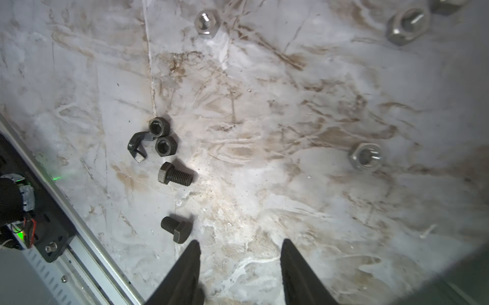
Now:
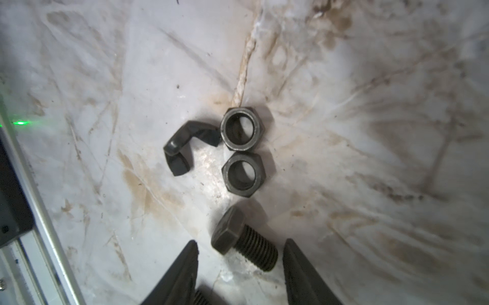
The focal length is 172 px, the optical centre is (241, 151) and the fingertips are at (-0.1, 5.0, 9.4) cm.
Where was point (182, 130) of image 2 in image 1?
[133, 137]
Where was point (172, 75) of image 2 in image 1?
[125, 117]
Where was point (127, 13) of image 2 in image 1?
[98, 98]
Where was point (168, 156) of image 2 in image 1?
[131, 153]
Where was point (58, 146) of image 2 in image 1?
[79, 177]
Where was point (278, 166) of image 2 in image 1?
[181, 138]
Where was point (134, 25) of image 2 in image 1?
[102, 101]
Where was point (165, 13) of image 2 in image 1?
[114, 92]
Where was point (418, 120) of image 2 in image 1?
[220, 96]
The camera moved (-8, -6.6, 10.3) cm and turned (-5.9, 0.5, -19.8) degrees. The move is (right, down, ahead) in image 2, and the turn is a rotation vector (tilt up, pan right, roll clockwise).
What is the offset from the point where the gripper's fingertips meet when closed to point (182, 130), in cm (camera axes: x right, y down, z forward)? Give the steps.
Same point in image 1: (133, 137)
Lens distortion: small
Without the rotation = (133, 137) rotated by (5.9, -0.5, 19.8) degrees = (143, 82)
Shift in y = 82 - 130 = -48 px
Pixels from centre = 82 - 151 = -69 px
Depth = (focal length × move down - pixels from centre × move ahead) / shift = (172 × (-6.6) - (-69) × 10.3) / (-48) = (-1135.2 - (-710.7)) / (-48) = -424.5 / (-48) = 8.8 cm
Right of the camera = (x - centre x) × depth / focal length = (182 - 241) × 8.8 / 172 = -3.0 cm
Down from the camera = (y - centre y) × depth / focal length = (130 - 151) × 8.8 / 172 = -1.1 cm
Offset = (right, down, depth) - fingertips = (-3.0, -1.1, 8.8) - (-0.1, 5.0, 9.4) = (-2.9, -6.1, -0.6) cm
Would the fingertips close on that exact spot? no
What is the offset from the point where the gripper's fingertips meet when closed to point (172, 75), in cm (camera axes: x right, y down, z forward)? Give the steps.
Same point in image 1: (125, 117)
Lens distortion: small
Without the rotation = (125, 117) rotated by (5.9, -0.5, 19.8) degrees = (141, 58)
Shift in x = 141 - 172 = -31 px
Pixels from centre = 141 - 241 = -100 px
Depth = (focal length × move right - pixels from centre × move ahead) / shift = (172 × (-8) - (-100) × 10.3) / (-31) = (-1376 - (-1030)) / (-31) = -346 / (-31) = 11.2 cm
Right of the camera ≈ -4.6 cm
Down from the camera ≈ -4.7 cm
Offset = (right, down, depth) - fingertips = (-4.6, -4.7, 11.2) - (-0.1, 5.0, 9.4) = (-4.5, -9.7, 1.8) cm
Would the fingertips close on that exact spot? no
